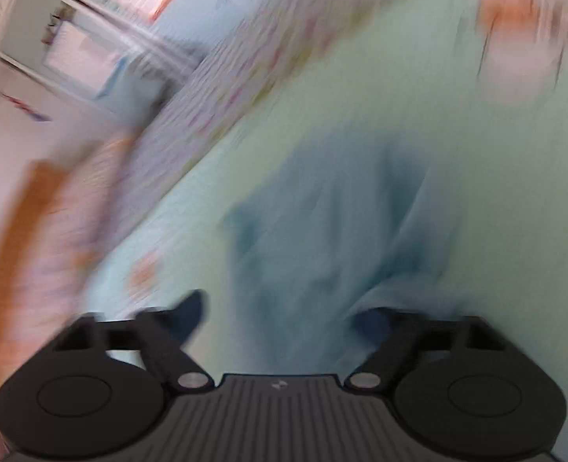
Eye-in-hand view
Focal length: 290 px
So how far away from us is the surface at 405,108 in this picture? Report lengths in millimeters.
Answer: 182 mm
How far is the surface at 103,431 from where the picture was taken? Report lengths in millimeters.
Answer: 34 mm
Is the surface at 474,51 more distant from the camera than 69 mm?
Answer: yes
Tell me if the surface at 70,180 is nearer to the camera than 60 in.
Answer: yes
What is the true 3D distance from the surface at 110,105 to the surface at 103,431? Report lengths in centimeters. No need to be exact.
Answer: 242 cm
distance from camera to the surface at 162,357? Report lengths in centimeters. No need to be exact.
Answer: 6 cm
